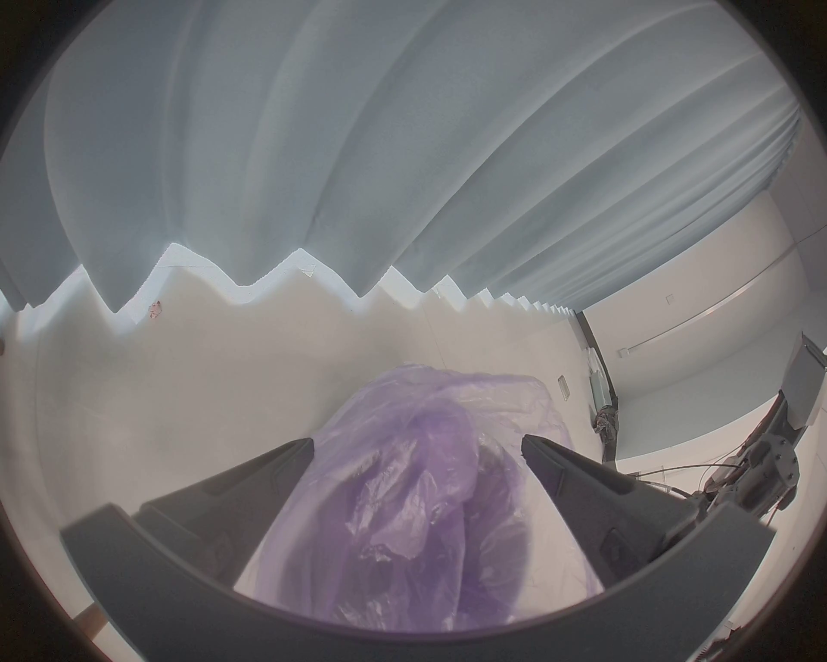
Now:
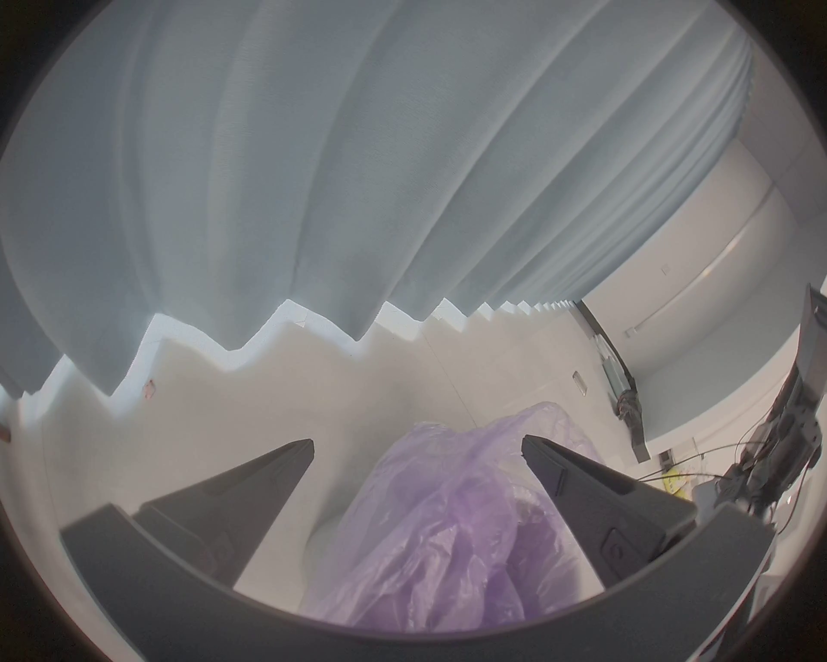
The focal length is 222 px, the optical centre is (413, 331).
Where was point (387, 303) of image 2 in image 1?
[392, 267]
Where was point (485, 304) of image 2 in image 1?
[486, 290]
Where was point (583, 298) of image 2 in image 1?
[584, 309]
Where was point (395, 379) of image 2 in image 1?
[388, 341]
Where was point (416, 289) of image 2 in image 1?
[422, 260]
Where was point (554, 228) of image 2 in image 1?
[565, 229]
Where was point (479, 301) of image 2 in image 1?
[481, 286]
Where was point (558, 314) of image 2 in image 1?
[556, 320]
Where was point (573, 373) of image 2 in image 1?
[559, 377]
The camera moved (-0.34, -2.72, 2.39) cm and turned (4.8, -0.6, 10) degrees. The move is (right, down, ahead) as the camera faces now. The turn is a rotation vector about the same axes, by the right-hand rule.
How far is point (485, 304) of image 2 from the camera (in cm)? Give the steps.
Same point in image 1: (486, 290)
Lens distortion: small
Corrected for the turn = (486, 290) rotated by (-4.8, 0.6, -10) degrees = (481, 297)
Shift in y = 297 - 304 = -7 px, too small to triangulate
Depth ~ 80.5 cm
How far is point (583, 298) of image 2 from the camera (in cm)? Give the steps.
Same point in image 1: (584, 309)
Lens distortion: too large to triangulate
Depth ~ 190.8 cm
